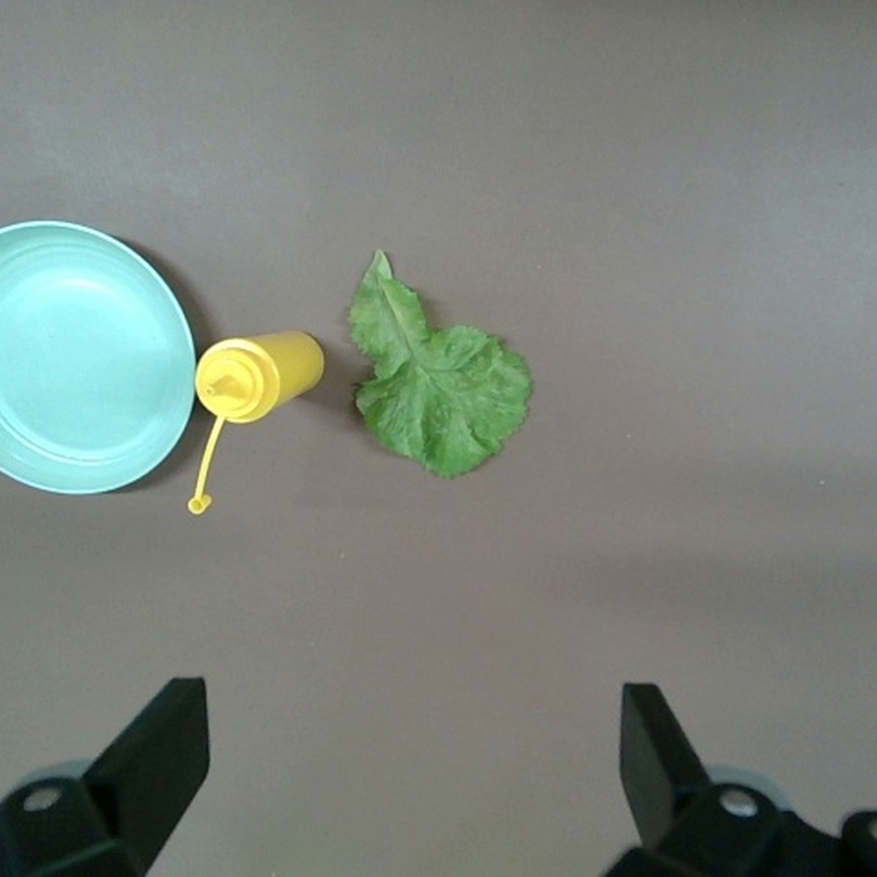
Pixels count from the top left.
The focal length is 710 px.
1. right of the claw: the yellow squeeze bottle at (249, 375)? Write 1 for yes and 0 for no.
0
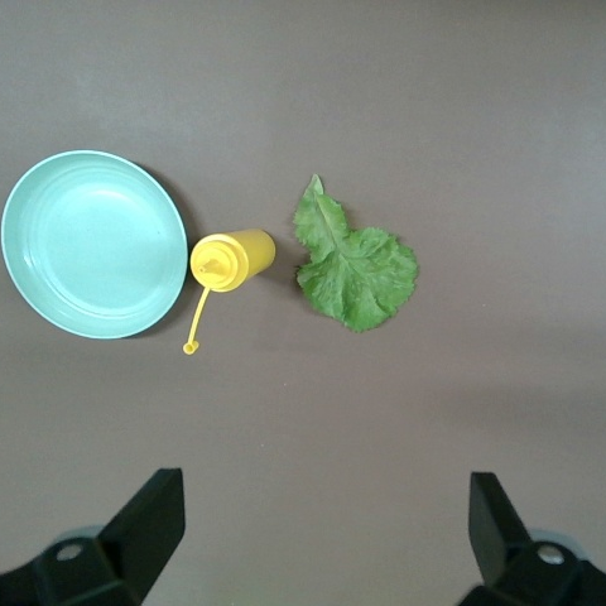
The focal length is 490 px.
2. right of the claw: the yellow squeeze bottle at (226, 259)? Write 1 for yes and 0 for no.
0
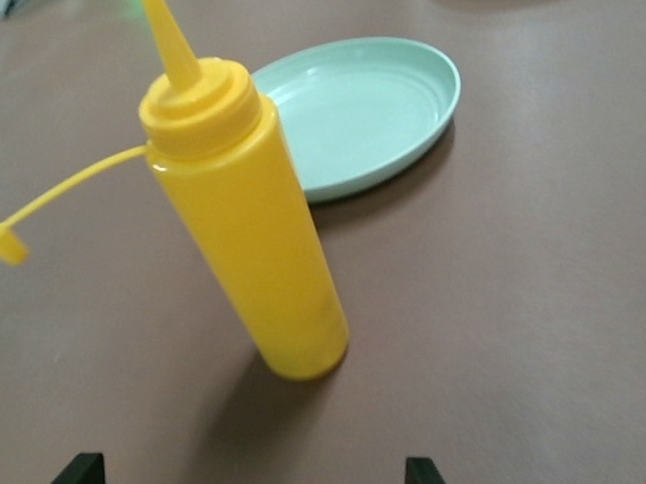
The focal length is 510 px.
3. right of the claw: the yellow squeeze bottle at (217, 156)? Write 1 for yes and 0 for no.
0
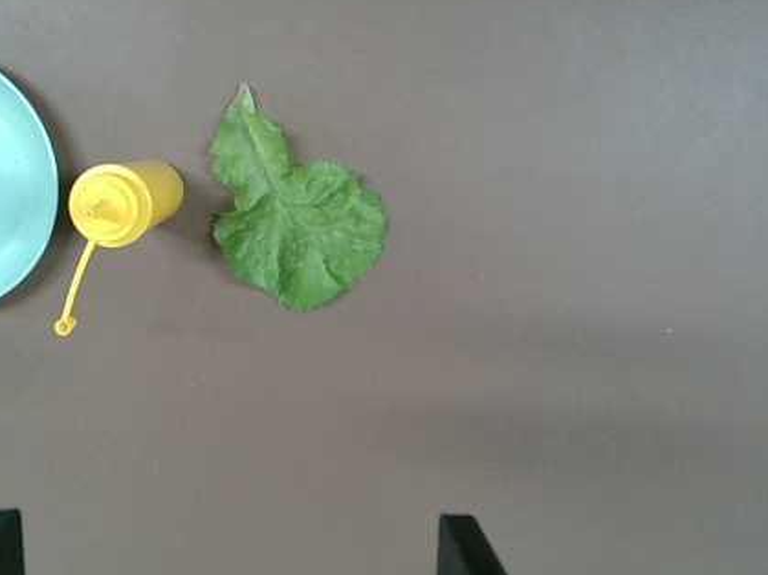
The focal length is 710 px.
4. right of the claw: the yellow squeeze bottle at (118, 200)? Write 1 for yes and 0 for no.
0
